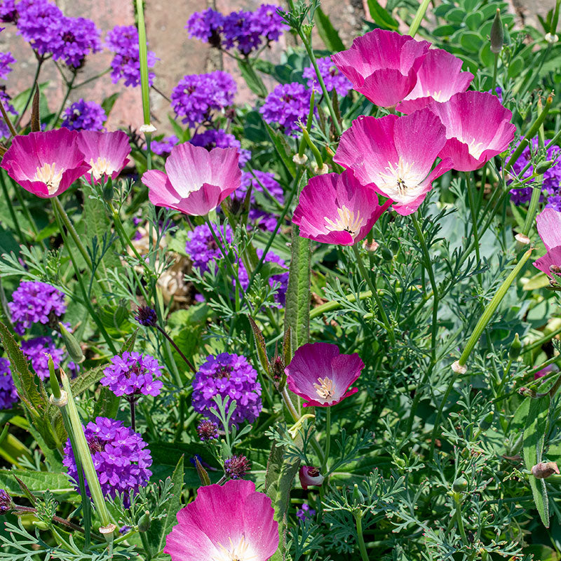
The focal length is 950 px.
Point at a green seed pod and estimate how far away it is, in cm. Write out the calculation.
Position in the image: (497, 34)
Opposite edges: (496, 54), (497, 8)
Apparent size = √((497 - 496)² + (54 - 8)²) = 46 px
Physical size ≈ 2.3 cm
Depth = focal length × physical size / apparent size = 950 × 2.3 / 46 = 47.5 cm
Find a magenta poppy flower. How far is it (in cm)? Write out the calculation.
Position in the image: (395, 156)
Opposite edges: (339, 145), (451, 166)
Apparent size = √((451 - 339)² + (166 - 145)²) = 114 px
Physical size ≈ 5.0 cm
Depth = focal length × physical size / apparent size = 950 × 5.0 / 114 = 41.7 cm
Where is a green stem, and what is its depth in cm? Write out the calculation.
Position in the image: (374, 294)
Opposite edges: (353, 245), (395, 343)
Apparent size = √((395 - 353)² + (343 - 245)²) = 107 px
Physical size ≈ 4.8 cm
Depth = focal length × physical size / apparent size = 950 × 4.8 / 107 = 42.6 cm
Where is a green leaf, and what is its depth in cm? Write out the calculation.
Position in the image: (299, 290)
Opposite edges: (296, 348), (299, 228)
Apparent size = √((299 - 296)² + (348 - 228)²) = 120 px
Physical size ≈ 6.1 cm
Depth = focal length × physical size / apparent size = 950 × 6.1 / 120 = 48.3 cm
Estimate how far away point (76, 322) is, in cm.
62.5
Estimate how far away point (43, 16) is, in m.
0.625
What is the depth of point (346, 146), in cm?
41.1
